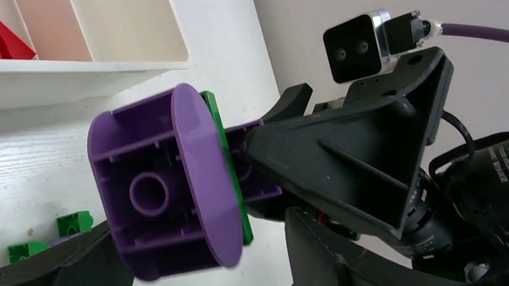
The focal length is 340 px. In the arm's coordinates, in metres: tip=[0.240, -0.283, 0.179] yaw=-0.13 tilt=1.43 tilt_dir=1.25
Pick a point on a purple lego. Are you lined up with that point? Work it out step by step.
Purple lego: at (156, 156)
Where the gripper would land if lowered straight down: (218, 213)
Error right in the picture ≈ -0.046 m
Error up in the picture ≈ 0.004 m
Picture right, in the arm's axes = (cos(yaw), sin(yaw)) = (cos(-0.13), sin(-0.13)) = (0.992, -0.130)
Picture up, in the arm's axes = (-sin(yaw), cos(yaw)) = (0.130, 0.992)
Move = error right * picture right + error up * picture up = -0.046 * (0.992, -0.130) + 0.004 * (0.130, 0.992) = (-0.045, 0.010) m
Goal = tip + move = (0.240, -0.283) + (-0.045, 0.010) = (0.195, -0.273) m
Distance to move = sqrt((-0.045)^2 + 0.010^2) = 0.046 m
Lined up (within 0.02 m)? 0.046 >= 0.02, so no
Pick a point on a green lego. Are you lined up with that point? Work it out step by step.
Green lego: at (75, 223)
Where the gripper would land if lowered straight down: (218, 213)
Error right in the picture ≈ 0.019 m, ignoring height (the point only appears left of the landing spot because of the viewpoint)
Error up in the picture ≈ 0.029 m, ignoring height (the point only appears below the landing spot because of the viewpoint)
Picture right, in the arm's axes = (cos(yaw), sin(yaw)) = (cos(-0.13), sin(-0.13)) = (0.992, -0.130)
Picture up, in the arm's axes = (-sin(yaw), cos(yaw)) = (0.130, 0.992)
Move = error right * picture right + error up * picture up = 0.019 * (0.992, -0.130) + 0.029 * (0.130, 0.992) = (0.023, 0.026) m
Goal = tip + move = (0.240, -0.283) + (0.023, 0.026) = (0.263, -0.257) m
Distance to move = sqrt(0.023^2 + 0.026^2) = 0.035 m
Lined up (within 0.02 m)? 0.035 >= 0.02, so no
